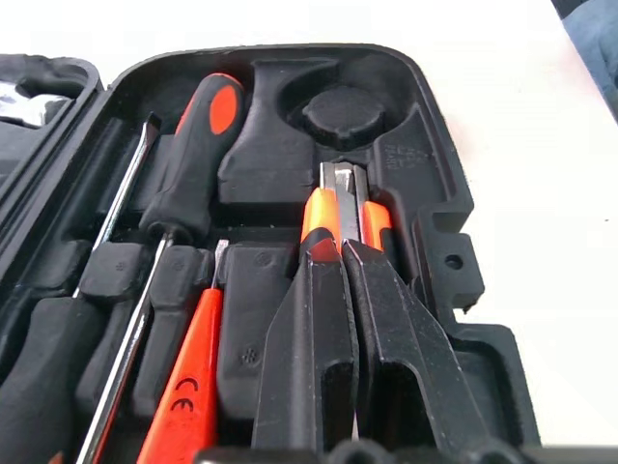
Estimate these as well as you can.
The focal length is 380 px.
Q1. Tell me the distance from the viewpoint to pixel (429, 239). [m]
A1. It's roughly 0.108 m from the lens.

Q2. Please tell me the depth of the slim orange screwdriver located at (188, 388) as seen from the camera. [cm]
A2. Looks like 9.4 cm.

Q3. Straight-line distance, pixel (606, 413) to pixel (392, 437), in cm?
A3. Around 8.2 cm, point to point.

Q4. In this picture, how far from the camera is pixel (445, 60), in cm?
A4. Close to 21.0 cm.

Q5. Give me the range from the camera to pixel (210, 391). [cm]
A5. Roughly 9.5 cm from the viewpoint.

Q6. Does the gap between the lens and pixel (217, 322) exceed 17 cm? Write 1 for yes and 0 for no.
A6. 0

